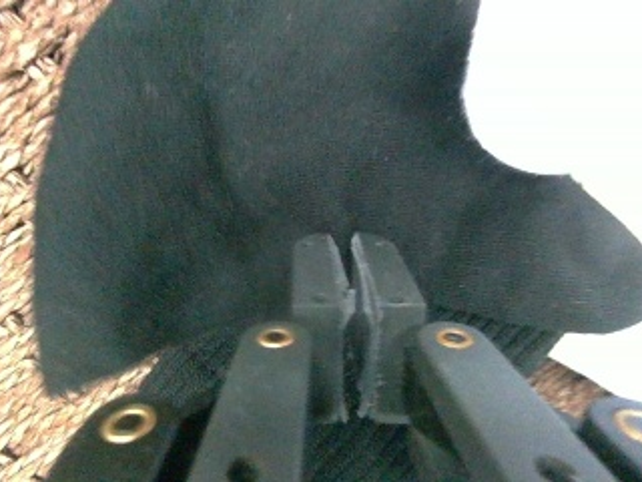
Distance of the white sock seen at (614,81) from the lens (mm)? 113 mm
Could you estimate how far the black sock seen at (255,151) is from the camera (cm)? 9.2 cm
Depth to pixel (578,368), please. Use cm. 10.4 cm
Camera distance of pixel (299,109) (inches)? 3.6 in
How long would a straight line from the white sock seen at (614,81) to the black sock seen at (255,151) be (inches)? 3.6 in
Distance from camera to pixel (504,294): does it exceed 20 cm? no
